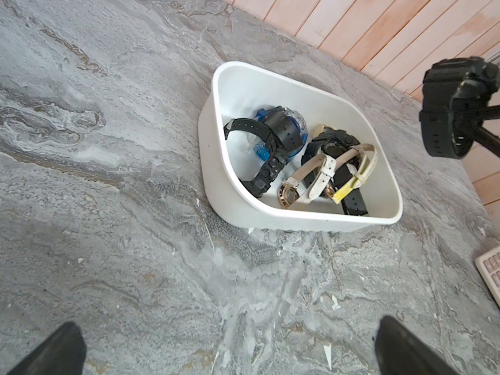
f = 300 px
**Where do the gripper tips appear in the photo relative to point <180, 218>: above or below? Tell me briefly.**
In the photo, the gripper tips are below point <180, 218>.

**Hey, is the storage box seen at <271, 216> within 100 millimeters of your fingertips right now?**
no

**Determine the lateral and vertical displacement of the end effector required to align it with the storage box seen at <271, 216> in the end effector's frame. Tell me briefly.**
Go 3.4 centimeters right and 5.8 centimeters down.

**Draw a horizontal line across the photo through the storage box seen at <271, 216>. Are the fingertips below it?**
Yes.

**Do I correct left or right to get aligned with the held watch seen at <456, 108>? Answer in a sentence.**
Relative to the gripper, the held watch seen at <456, 108> is on the right.

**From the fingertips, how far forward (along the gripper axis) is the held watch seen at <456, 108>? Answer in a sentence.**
Only counting the approach direction, the held watch seen at <456, 108> is forward of the fingertip plane by 16.9 centimeters.

